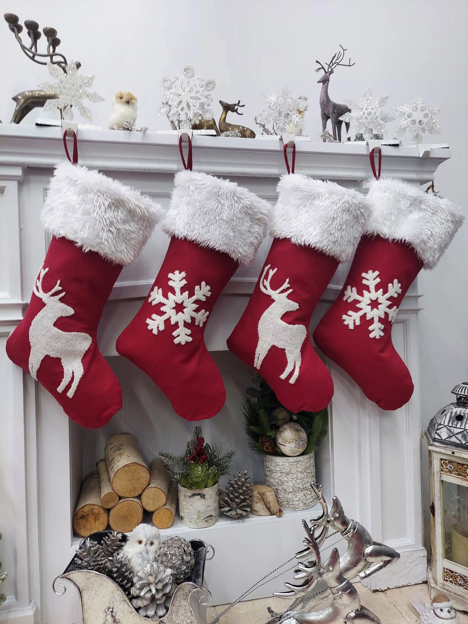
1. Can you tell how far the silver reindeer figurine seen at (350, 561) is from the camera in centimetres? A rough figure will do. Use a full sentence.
The silver reindeer figurine seen at (350, 561) sits 98 cm from the camera.
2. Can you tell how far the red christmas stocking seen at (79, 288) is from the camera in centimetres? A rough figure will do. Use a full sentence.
The red christmas stocking seen at (79, 288) sits 103 cm from the camera.
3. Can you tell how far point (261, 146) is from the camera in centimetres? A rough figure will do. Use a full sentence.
Point (261, 146) sits 115 cm from the camera.
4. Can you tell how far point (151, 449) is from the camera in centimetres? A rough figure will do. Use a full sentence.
Point (151, 449) sits 137 cm from the camera.
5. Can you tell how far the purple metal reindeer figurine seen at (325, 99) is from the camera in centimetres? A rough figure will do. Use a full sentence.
The purple metal reindeer figurine seen at (325, 99) sits 123 cm from the camera.
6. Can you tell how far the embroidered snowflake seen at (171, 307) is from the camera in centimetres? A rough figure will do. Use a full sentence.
The embroidered snowflake seen at (171, 307) sits 108 cm from the camera.
